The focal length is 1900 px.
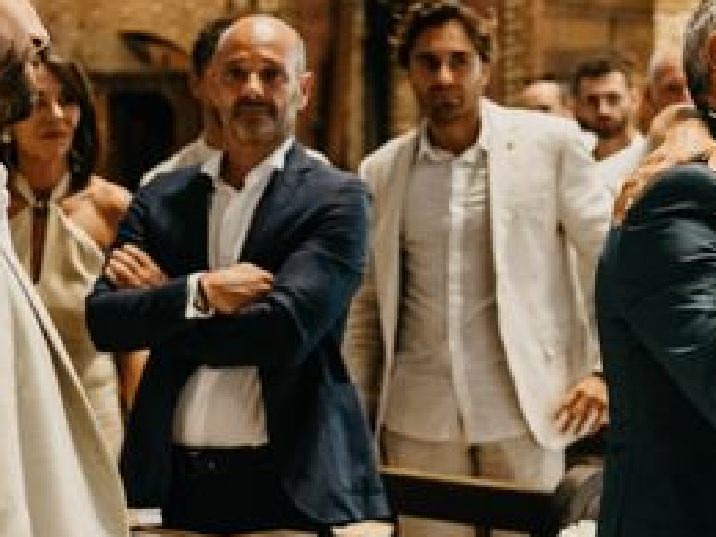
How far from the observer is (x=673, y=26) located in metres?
17.8

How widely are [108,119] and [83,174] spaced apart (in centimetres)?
985

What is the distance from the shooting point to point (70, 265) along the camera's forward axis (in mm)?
4314

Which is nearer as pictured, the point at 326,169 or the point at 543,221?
the point at 326,169

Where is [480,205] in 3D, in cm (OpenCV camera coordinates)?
(30, -15, 464)

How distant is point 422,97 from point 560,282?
1.87ft

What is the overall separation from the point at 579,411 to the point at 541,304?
359 millimetres

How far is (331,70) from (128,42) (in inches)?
80.7

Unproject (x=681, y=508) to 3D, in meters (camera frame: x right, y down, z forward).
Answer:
(0.39, 0.29, 2.28)

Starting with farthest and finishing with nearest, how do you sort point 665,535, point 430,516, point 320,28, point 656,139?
point 320,28, point 430,516, point 656,139, point 665,535

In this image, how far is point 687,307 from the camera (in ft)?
7.29

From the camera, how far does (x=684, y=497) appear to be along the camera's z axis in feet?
7.50

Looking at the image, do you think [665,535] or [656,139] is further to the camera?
[656,139]

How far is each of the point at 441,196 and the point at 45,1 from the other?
1083 cm

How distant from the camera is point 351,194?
12.3 feet

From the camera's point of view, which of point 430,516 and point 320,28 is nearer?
point 430,516

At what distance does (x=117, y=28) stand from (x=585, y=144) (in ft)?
32.6

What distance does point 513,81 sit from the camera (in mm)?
13888

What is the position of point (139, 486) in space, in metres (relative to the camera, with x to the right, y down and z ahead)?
(-0.43, 0.43, 3.73)

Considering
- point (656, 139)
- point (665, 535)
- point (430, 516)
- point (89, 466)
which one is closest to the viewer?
point (89, 466)

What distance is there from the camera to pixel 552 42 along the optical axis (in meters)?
17.1

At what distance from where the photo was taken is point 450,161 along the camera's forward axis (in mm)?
4672

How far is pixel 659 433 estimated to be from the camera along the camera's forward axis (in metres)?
2.31
